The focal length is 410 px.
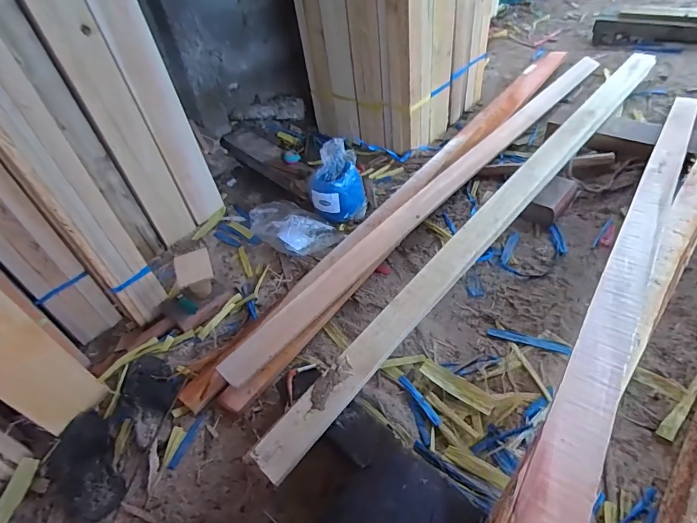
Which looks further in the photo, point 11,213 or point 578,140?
point 578,140

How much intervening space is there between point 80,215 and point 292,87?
1.44 metres

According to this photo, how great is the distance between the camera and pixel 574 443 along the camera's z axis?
1.658 feet

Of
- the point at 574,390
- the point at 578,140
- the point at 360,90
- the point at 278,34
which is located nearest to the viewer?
the point at 574,390

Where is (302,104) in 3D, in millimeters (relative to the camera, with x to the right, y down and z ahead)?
(-209, -698, 1851)

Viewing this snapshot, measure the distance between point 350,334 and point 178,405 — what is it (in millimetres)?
451

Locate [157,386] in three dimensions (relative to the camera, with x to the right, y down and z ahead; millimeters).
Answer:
(-475, 312, 993)

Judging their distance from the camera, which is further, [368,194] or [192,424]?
[368,194]

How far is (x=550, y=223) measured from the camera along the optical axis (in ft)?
4.01

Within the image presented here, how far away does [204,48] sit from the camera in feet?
4.90

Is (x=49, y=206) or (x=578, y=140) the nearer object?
(x=49, y=206)

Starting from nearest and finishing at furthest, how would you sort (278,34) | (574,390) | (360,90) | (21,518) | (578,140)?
(574,390), (21,518), (578,140), (360,90), (278,34)

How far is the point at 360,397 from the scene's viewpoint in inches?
35.62

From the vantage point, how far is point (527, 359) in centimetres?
95.6

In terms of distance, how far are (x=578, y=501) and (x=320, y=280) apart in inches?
29.42

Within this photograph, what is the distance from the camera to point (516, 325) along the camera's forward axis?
1.04 m

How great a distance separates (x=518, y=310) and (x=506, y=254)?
7.46 inches

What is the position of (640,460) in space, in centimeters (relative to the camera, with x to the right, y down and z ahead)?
(56.4, 38.6, 77.7)

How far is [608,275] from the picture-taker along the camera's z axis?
0.76m

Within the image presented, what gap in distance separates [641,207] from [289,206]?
1.01 m

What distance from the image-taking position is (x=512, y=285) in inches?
43.92

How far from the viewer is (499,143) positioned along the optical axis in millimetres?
1435

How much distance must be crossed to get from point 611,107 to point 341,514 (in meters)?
1.54
